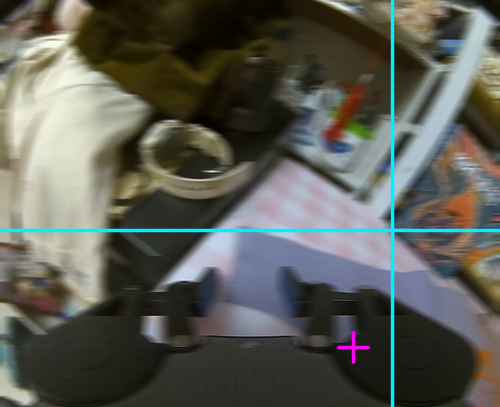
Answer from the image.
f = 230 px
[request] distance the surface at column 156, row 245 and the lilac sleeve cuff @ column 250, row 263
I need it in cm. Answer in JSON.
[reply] {"result_cm": 7.6}
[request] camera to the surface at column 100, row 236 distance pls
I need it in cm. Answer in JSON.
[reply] {"result_cm": 14.5}
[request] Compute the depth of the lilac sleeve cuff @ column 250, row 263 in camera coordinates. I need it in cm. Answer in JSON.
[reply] {"result_cm": 18.9}
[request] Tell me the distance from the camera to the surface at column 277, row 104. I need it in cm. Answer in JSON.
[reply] {"result_cm": 35.5}
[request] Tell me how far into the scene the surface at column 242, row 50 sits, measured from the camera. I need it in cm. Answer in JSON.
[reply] {"result_cm": 20.1}
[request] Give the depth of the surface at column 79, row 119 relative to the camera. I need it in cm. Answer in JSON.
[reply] {"result_cm": 14.0}
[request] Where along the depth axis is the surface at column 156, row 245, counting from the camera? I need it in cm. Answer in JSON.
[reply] {"result_cm": 16.0}
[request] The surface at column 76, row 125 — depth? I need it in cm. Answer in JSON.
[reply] {"result_cm": 13.9}
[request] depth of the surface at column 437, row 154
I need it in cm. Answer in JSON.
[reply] {"result_cm": 28.0}
